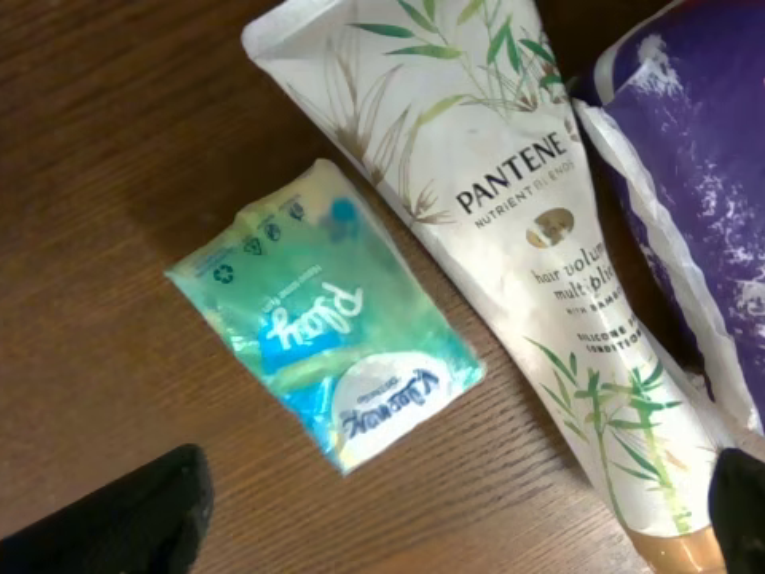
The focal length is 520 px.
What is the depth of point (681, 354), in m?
0.191
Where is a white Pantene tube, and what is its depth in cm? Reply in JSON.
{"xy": [421, 78], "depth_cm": 13.3}
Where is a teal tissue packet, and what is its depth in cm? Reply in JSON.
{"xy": [300, 286], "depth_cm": 13.2}
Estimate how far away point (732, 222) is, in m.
0.130
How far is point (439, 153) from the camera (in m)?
0.136
